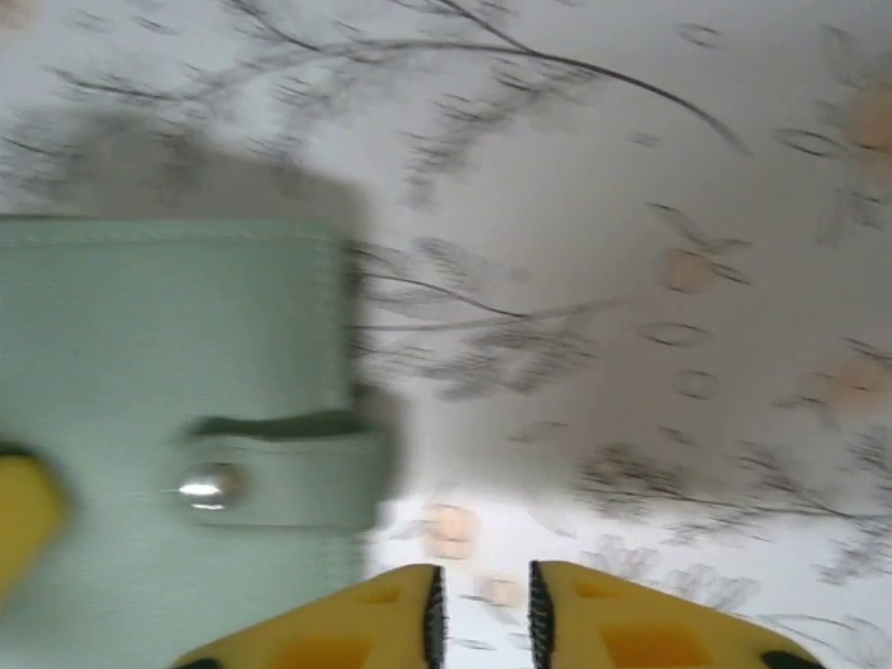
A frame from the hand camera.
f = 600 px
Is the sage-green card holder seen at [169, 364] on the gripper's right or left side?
Left, that's it.
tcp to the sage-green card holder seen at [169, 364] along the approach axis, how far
It's 0.026 meters.
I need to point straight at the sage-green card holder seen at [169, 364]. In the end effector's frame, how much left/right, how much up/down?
It's 0.056 meters left and 0.027 meters up in the gripper's frame.
